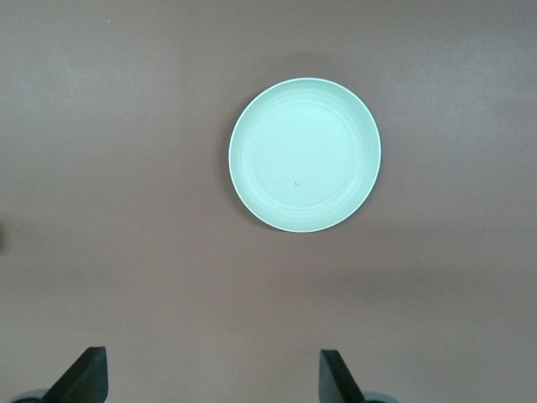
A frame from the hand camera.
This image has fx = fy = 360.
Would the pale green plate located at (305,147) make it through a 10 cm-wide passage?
no
